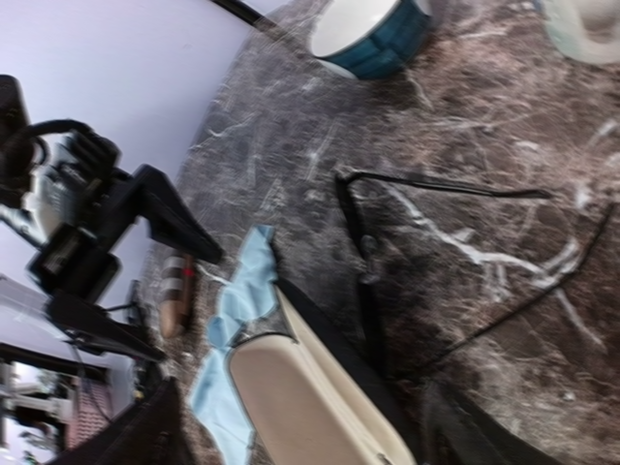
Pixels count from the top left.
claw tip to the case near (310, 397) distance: 0.141 m
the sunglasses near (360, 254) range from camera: 0.230 m
